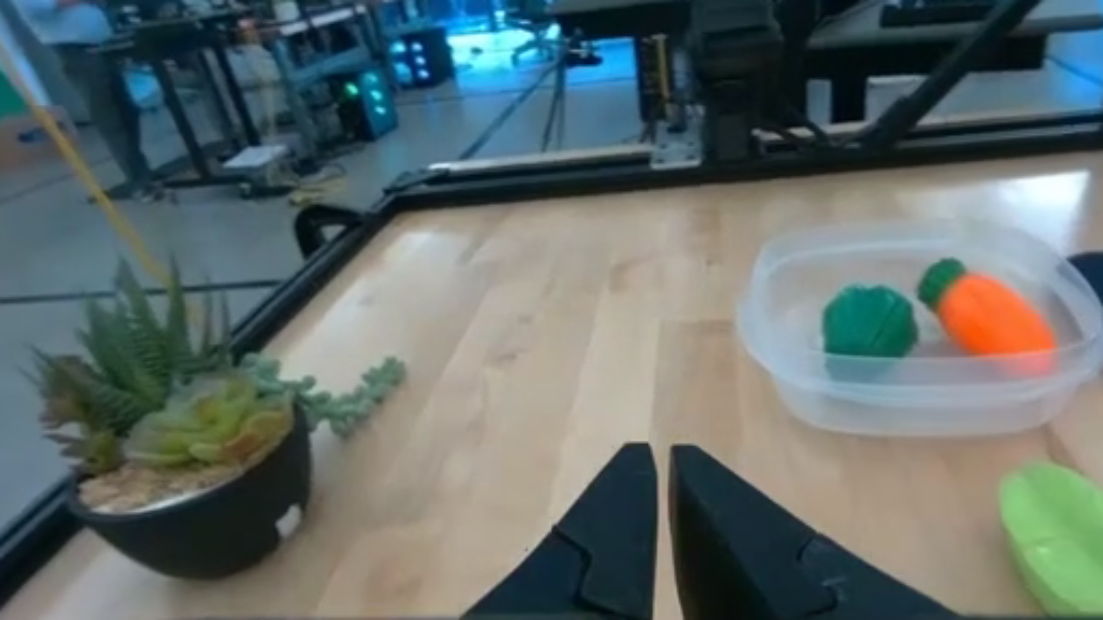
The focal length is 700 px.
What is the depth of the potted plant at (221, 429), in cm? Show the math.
Real size ≈ 12.7 cm
Opposite edges: (83, 328), (309, 493)
Size in pixels = √((309 - 83)² + (493 - 328)²) = 280 px
Depth = focal length · real size / size in pixels = 700 · 12.7 / 280 = 31.8 cm
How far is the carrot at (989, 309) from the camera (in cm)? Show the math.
Real size ≈ 4.0 cm
Opposite edges: (959, 346), (1008, 288)
Size in pixels = √((1008 - 959)² + (346 - 288)²) = 76 px
Depth = focal length · real size / size in pixels = 700 · 4.0 / 76 = 36.8 cm
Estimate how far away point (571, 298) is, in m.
0.530
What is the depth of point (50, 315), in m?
3.082
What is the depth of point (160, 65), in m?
3.938
